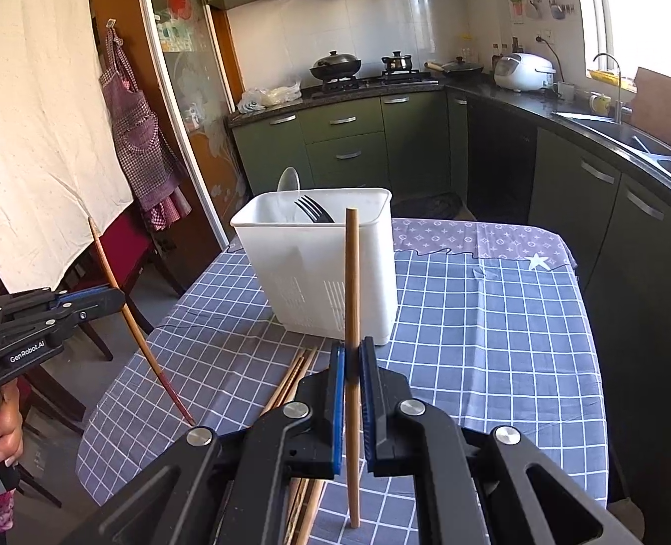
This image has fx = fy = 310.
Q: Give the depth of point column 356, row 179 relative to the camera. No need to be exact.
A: Roughly 187 cm
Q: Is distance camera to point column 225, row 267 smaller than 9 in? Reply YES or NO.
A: NO
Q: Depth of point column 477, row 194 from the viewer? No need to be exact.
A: Roughly 152 cm
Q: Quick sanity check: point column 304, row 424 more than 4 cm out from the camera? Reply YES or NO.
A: YES
